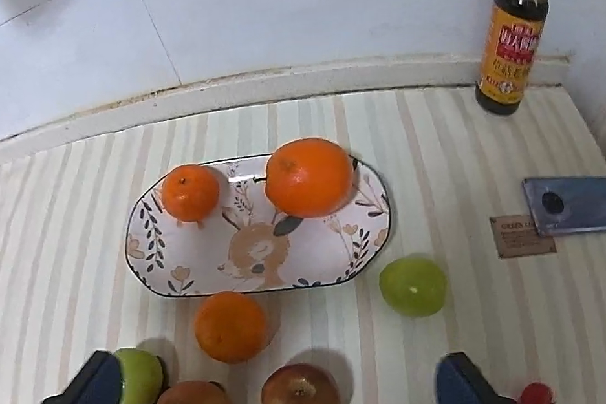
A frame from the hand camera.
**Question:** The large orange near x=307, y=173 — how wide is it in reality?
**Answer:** 8 cm.

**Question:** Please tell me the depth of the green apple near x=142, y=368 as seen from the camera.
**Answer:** 34 cm.

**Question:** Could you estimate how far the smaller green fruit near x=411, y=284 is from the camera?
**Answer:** 33 cm.

